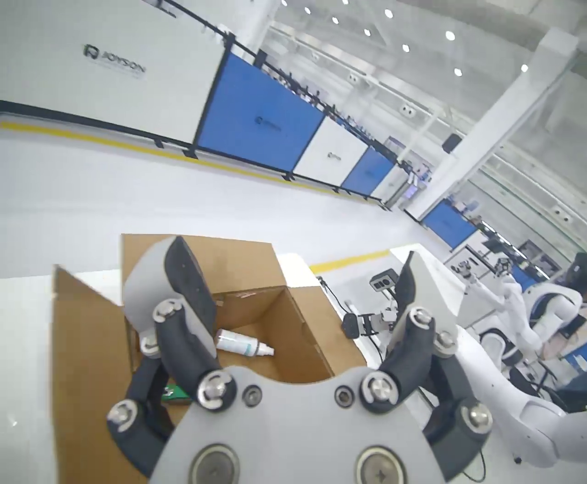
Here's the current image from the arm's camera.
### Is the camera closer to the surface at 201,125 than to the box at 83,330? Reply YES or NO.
NO.

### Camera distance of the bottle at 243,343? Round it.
~0.5m.

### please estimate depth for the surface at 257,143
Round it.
~2.7m.

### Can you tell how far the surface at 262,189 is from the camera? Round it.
~2.7m.

